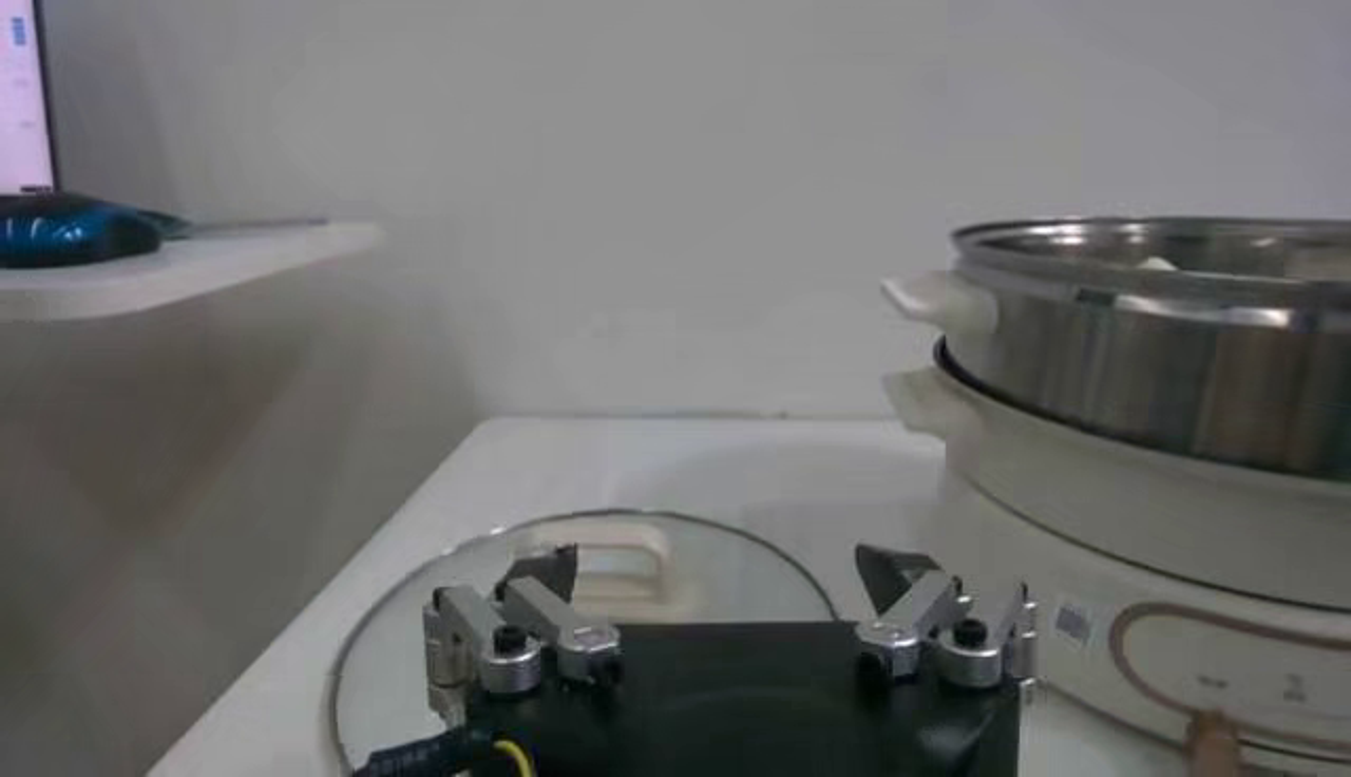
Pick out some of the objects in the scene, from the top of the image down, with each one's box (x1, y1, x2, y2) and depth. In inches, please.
1. blue computer mouse: [0, 194, 188, 270], 14.3 in
2. stainless steel steamer pot: [884, 217, 1351, 481], 10.2 in
3. white electric cooker: [884, 220, 1351, 775], 11.2 in
4. white shelf: [0, 222, 382, 323], 15.3 in
5. glass pot lid: [327, 509, 838, 771], 15.4 in

